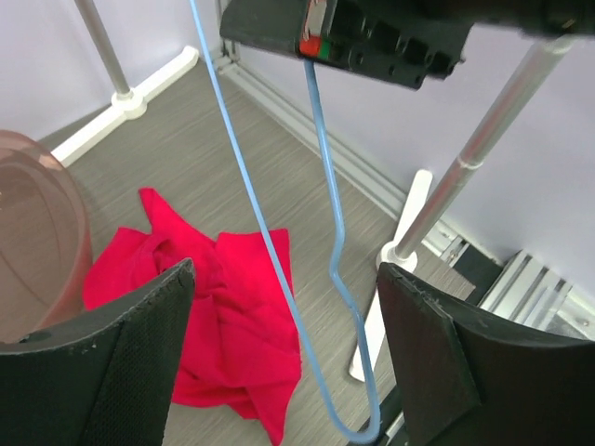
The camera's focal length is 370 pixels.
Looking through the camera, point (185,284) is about 13.3cm away.
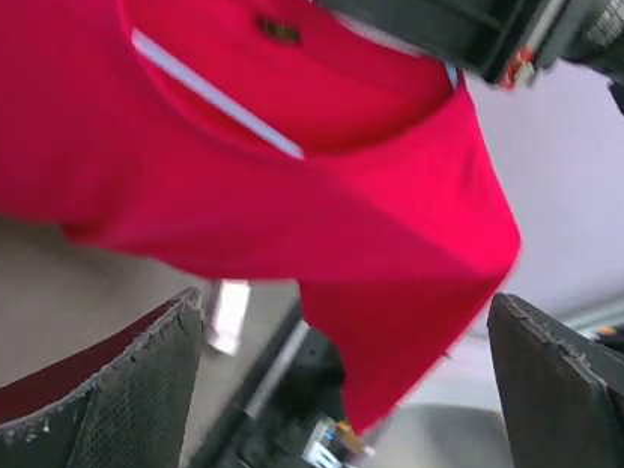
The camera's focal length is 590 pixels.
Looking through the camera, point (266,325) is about 69.6cm away.
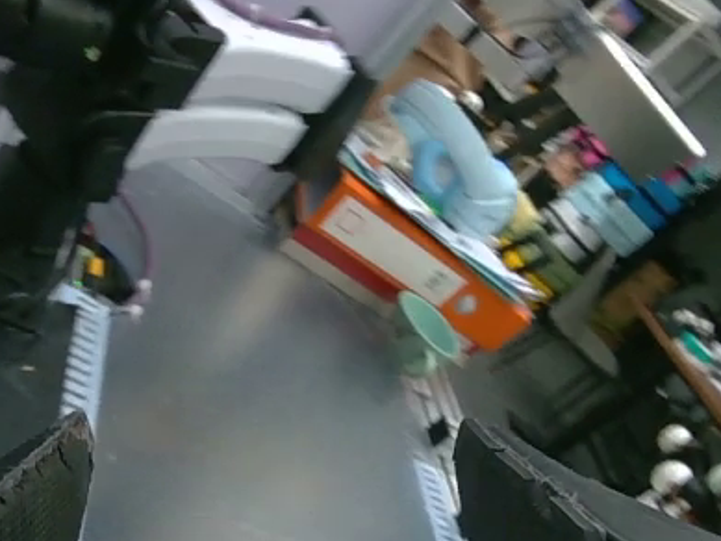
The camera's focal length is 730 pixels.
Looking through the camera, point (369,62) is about 81.0cm away.
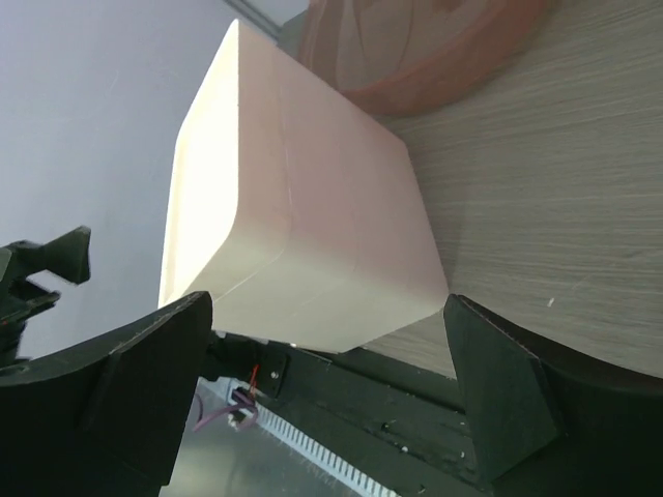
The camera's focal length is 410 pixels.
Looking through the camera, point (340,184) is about 39.2cm away.
